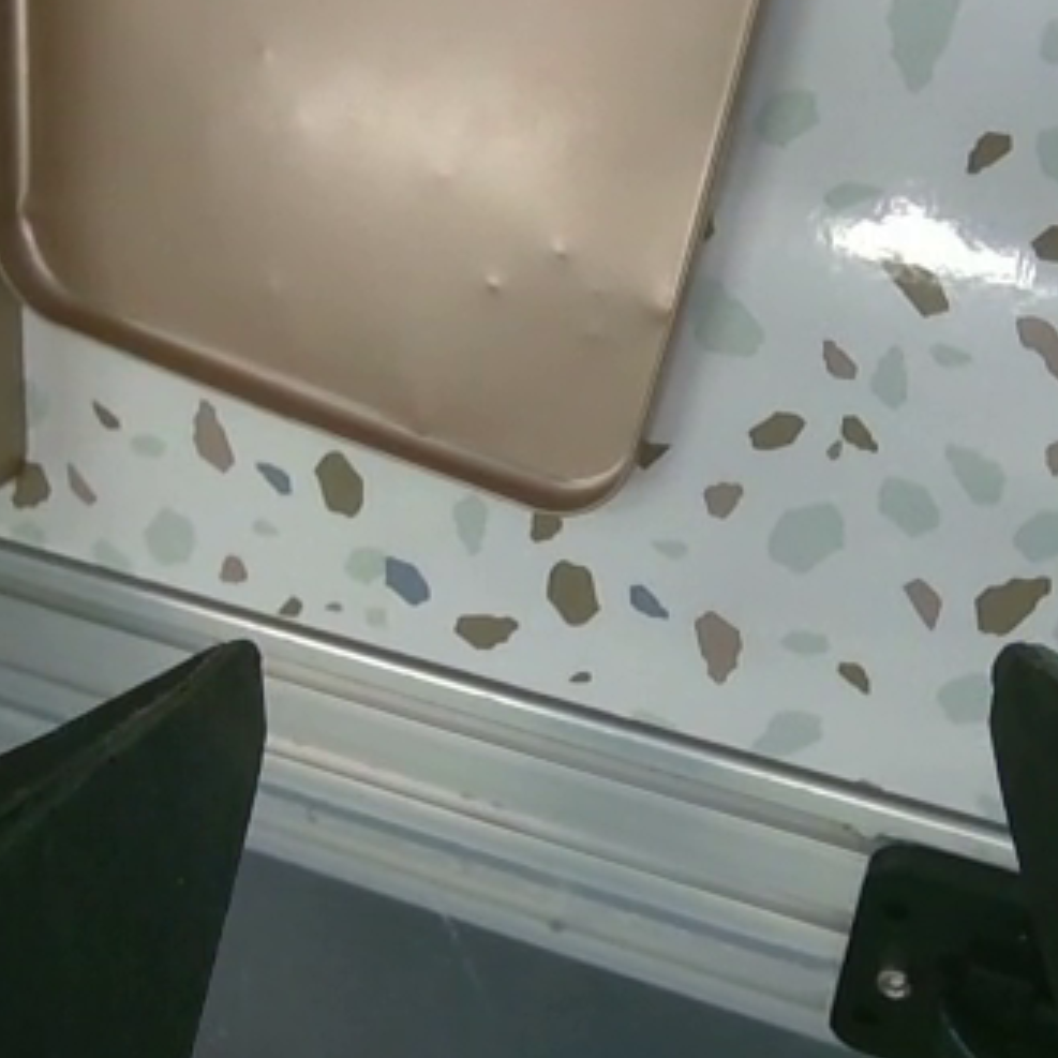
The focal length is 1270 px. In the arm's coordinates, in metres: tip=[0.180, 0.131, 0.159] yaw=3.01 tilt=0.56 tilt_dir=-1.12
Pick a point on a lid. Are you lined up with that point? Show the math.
Lid: pixel (371, 17)
Where the gripper would land: (856, 340)
Offset right in the image: about -0.113 m
Offset up in the image: about 0.067 m
Image right, in the arm's axes = (cos(yaw), sin(yaw)) = (cos(3.01), sin(3.01)) = (-0.991, 0.131)
Image up, in the arm's axes = (-sin(yaw), cos(yaw)) = (-0.131, -0.991)
Move = offset right * image right + offset up * image up = -0.113 * (-0.991, 0.131) + 0.067 * (-0.131, -0.991) = (0.103, -0.081) m
New position = tip + move = (0.180, 0.131) + (0.103, -0.081) = (0.283, 0.050) m
Distance to move = sqrt(0.103^2 + (-0.081)^2) = 0.131 m
Lined up (within 0.02 m)? 0.131 >= 0.02, so no
